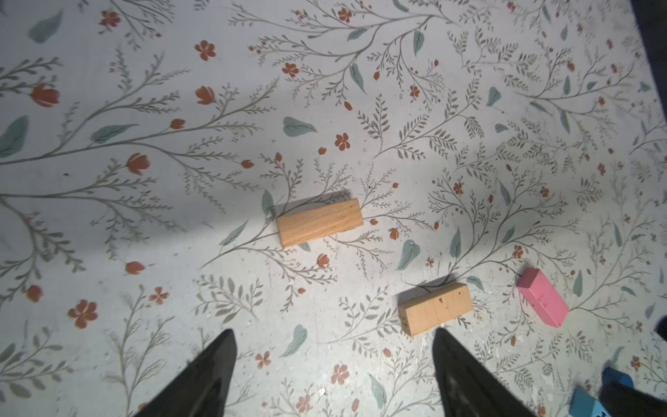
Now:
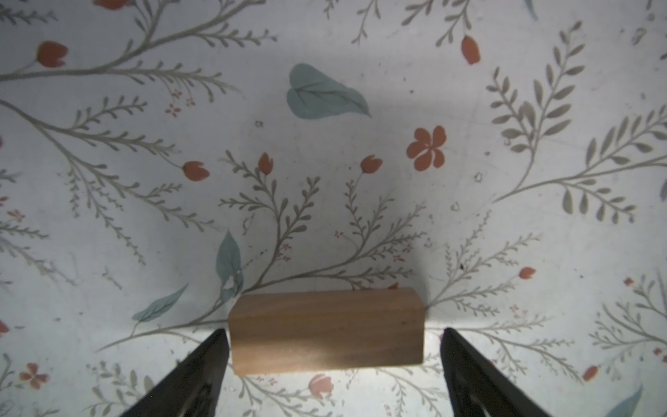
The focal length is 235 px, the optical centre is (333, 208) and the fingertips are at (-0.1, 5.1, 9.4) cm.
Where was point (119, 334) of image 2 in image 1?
[212, 255]
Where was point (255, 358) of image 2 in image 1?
[292, 236]
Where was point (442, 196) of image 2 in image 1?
[353, 159]
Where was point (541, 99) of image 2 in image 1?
[377, 119]
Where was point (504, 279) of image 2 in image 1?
[387, 189]
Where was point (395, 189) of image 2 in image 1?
[334, 159]
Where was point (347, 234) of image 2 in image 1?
[319, 181]
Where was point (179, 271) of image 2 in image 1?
[243, 213]
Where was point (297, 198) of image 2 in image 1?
[294, 169]
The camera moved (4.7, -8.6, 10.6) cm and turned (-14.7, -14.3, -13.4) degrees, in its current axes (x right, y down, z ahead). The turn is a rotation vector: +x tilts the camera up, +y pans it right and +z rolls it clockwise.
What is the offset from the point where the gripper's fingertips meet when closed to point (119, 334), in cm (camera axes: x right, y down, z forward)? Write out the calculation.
Match in image 1: (212, 255)
Lens distortion: small
Corrected for the turn = (212, 255) rotated by (14.7, 14.3, 13.4) degrees = (279, 173)
Parallax in y = 173 - 334 = -161 px
Pixels from centre = 173 - 208 = -35 px
Depth = (focal length * move down - pixels from centre * move ahead) / parallax = (235 * (-8.6) - (-35) * 10.6) / (-161) = (-2021 - (-371)) / (-161) = -1650 / (-161) = 10.2 cm
Right of the camera: about -9.4 cm
Down from the camera: about 5.1 cm
From the fingertips = (right, down, depth) - fingertips = (-9.4, 5.1, 10.2) - (-0.1, 5.1, 9.4) = (-9.3, 0.0, 0.8) cm
Between the fingers? no
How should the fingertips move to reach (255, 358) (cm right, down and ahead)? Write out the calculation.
Match in image 1: (292, 236)
Lens distortion: small
Corrected for the turn = (292, 236) rotated by (14.7, 14.3, 13.4) degrees = (353, 172)
Parallax in y = 172 - 358 = -186 px
Pixels from centre = 172 - 208 = -36 px
Depth = (focal length * move down - pixels from centre * move ahead) / parallax = (235 * (-8.6) - (-36) * 10.6) / (-186) = (-2021 - (-381.6)) / (-186) = -1639.4 / (-186) = 8.8 cm
Right of the camera: about -2.9 cm
Down from the camera: about 5.3 cm
From the fingertips = (right, down, depth) - fingertips = (-2.9, 5.3, 8.8) - (-0.1, 5.1, 9.4) = (-2.8, 0.2, -0.6) cm
Between the fingers? maybe
